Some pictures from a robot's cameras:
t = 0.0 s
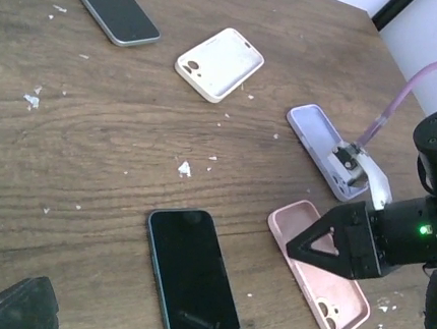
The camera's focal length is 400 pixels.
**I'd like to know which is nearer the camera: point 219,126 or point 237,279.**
point 237,279

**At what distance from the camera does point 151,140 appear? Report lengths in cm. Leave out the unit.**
43.3

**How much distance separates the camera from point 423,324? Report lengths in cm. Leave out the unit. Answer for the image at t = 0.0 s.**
50.2

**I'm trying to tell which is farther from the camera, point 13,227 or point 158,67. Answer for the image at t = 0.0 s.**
point 158,67

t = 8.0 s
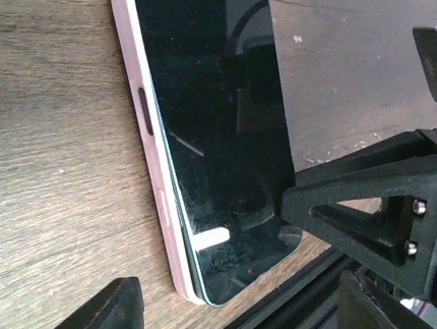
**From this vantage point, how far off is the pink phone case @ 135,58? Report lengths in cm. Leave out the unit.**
14.4

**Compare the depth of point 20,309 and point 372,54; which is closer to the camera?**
point 20,309

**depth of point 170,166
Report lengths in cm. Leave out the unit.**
16.0

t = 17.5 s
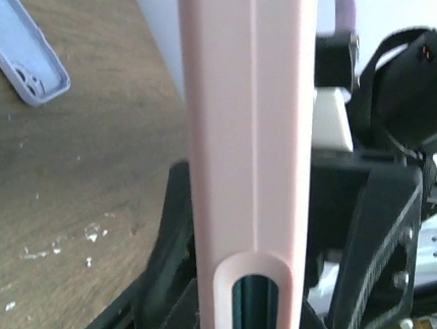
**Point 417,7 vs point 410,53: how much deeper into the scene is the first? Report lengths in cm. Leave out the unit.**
44.0

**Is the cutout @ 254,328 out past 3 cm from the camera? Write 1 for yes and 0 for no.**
1

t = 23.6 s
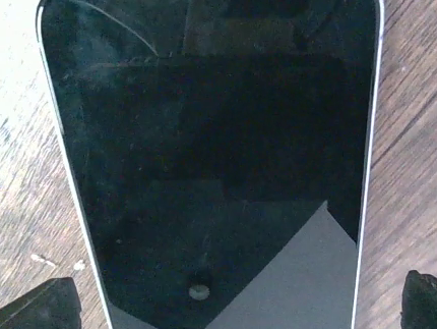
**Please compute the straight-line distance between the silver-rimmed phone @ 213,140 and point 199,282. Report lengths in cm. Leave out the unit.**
4.3

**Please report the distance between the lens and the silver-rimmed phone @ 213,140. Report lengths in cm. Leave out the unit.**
9.0

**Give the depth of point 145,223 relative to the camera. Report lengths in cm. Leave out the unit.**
10.2

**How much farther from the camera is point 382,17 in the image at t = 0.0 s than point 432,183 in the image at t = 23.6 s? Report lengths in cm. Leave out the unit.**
85.7

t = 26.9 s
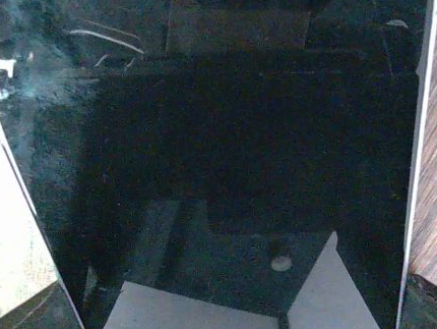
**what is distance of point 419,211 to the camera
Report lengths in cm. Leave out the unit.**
8.2

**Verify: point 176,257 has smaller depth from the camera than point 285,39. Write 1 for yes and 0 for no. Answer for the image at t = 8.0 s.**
1

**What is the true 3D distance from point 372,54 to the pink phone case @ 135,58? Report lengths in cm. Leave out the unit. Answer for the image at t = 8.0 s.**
23.7

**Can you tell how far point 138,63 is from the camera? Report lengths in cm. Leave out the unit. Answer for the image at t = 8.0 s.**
14.4

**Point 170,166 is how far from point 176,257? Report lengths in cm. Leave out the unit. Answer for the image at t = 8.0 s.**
4.2

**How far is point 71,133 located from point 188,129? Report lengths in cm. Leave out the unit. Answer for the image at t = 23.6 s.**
2.6

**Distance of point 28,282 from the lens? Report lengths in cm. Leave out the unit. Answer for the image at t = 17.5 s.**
32.3

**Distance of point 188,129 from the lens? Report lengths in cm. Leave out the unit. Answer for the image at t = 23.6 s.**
8.9

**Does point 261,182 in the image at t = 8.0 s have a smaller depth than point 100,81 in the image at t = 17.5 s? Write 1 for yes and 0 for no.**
1

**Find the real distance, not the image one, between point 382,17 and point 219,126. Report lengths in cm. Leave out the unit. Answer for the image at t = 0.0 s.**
69.7

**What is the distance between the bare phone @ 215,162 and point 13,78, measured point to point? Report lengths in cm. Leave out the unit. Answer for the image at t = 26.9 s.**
3.6

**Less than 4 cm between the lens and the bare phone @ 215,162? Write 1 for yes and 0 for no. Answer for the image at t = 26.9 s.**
0

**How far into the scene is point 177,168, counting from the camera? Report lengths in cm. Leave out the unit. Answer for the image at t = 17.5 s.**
19.0

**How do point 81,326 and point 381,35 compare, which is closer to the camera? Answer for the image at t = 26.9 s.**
point 381,35

